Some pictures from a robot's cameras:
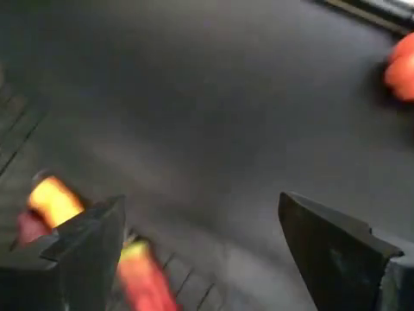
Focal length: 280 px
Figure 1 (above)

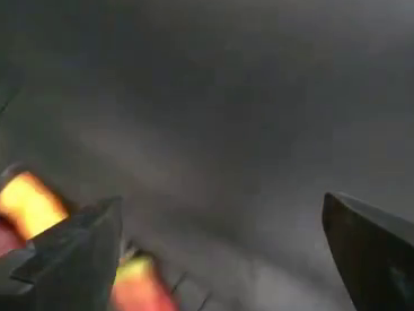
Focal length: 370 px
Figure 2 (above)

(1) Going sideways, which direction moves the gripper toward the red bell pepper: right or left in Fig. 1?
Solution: Left.
